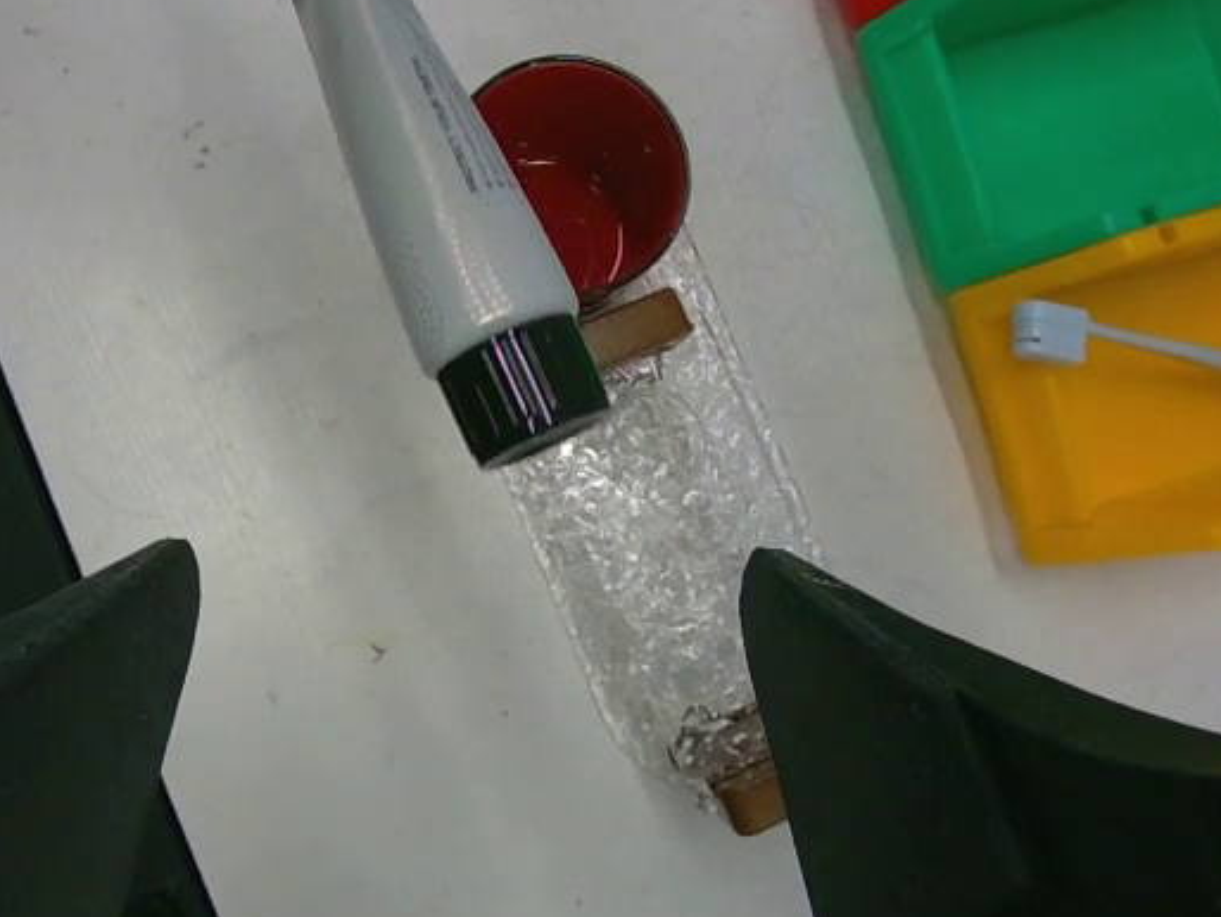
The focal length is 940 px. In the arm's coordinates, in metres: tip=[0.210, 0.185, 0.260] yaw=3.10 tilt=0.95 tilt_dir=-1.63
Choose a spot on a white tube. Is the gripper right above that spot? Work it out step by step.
White tube: pixel (481, 288)
Spot straight below the gripper: (457, 545)
Gap right in the image ≈ 0.002 m
Gap up in the image ≈ 0.046 m
Image right, in the arm's axes = (cos(yaw), sin(yaw)) = (cos(3.10), sin(3.10)) = (-0.999, 0.042)
Image up, in the arm's axes = (-sin(yaw), cos(yaw)) = (-0.042, -0.999)
Move = gap right · image right + gap up · image up = 0.002 · (-0.999, 0.042) + 0.046 · (-0.042, -0.999) = (-0.004, -0.046) m
New position = tip + move = (0.210, 0.185) + (-0.004, -0.046) = (0.206, 0.139) m
Distance to move = √((-0.004)² + (-0.046)²) = 0.046 m
Lined up (within 0.02 m)? 0.046 ≥ 0.02, so no
